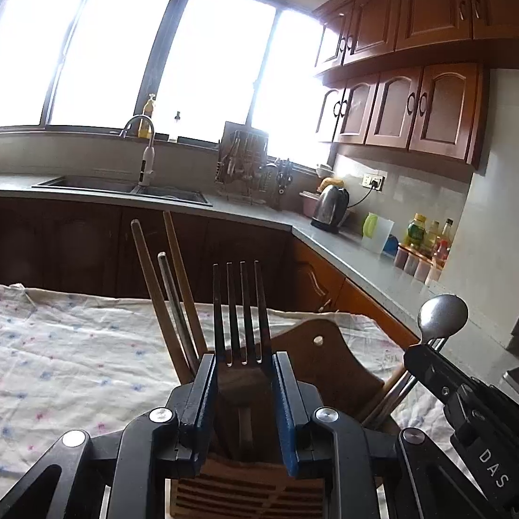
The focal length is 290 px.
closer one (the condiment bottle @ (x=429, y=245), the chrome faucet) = the condiment bottle
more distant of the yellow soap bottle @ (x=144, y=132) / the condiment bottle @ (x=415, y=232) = the yellow soap bottle
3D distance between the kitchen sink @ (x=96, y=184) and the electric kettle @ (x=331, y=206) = 46 inches
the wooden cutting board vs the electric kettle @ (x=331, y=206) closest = the wooden cutting board
